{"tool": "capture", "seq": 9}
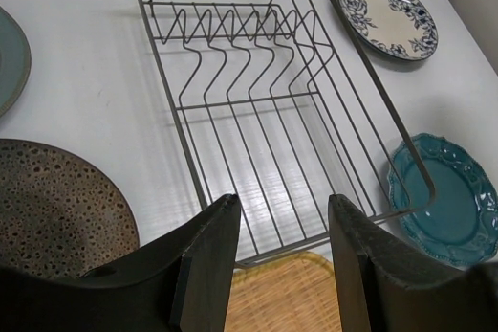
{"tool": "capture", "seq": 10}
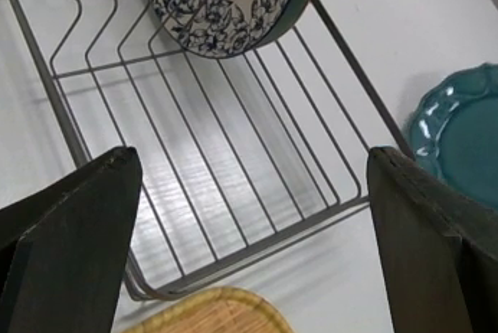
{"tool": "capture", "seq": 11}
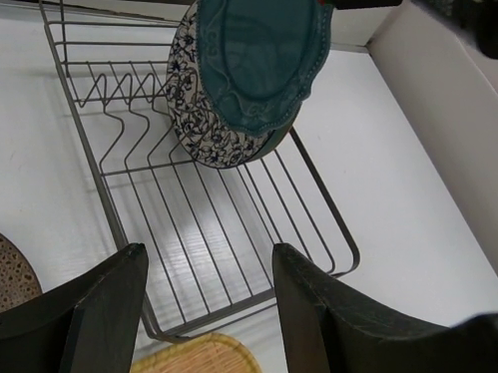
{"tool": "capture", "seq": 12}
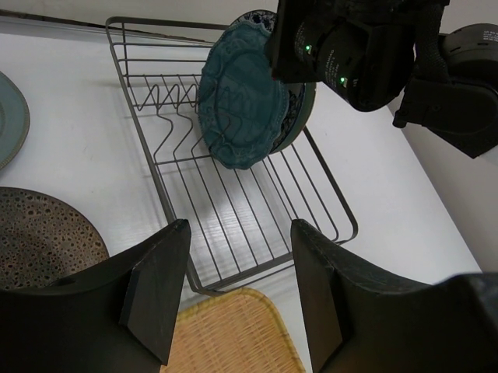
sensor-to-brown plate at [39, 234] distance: 36 cm
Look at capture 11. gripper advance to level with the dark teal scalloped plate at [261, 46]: 29 cm
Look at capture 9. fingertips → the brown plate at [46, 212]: 31 cm
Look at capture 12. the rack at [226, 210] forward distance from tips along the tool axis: 20 cm
